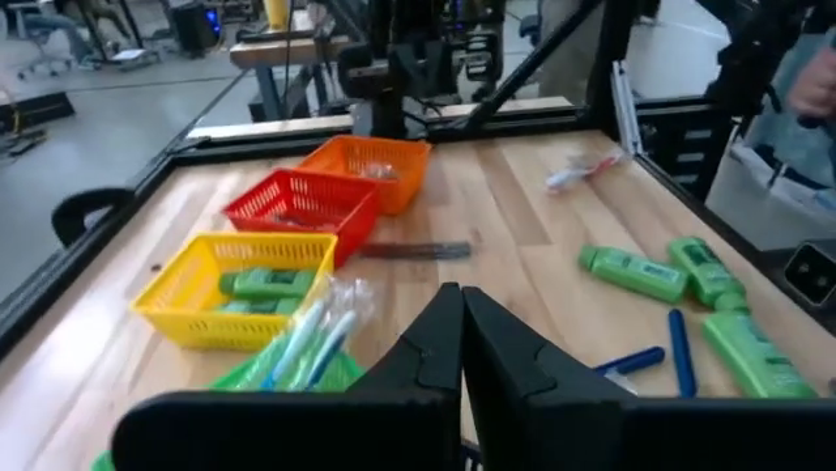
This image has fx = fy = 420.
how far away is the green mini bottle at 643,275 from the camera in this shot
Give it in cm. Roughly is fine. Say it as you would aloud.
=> forty centimetres
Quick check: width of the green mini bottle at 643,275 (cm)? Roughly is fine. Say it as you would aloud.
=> four centimetres
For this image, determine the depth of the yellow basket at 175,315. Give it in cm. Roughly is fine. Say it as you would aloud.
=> thirty-five centimetres
